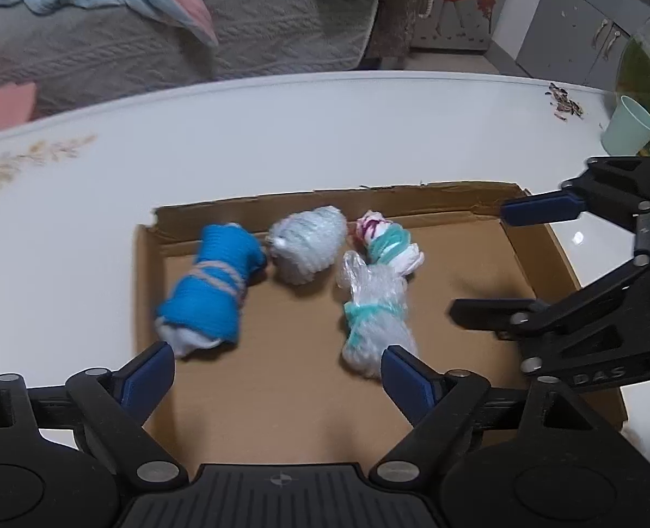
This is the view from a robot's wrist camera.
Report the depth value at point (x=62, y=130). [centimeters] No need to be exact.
36cm.
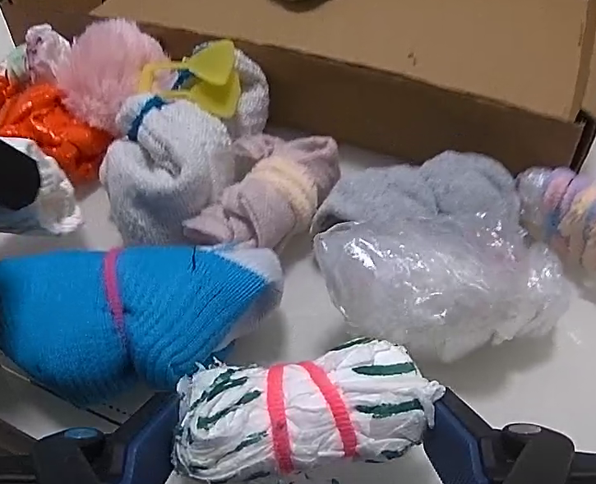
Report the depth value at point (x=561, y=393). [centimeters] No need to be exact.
19cm.
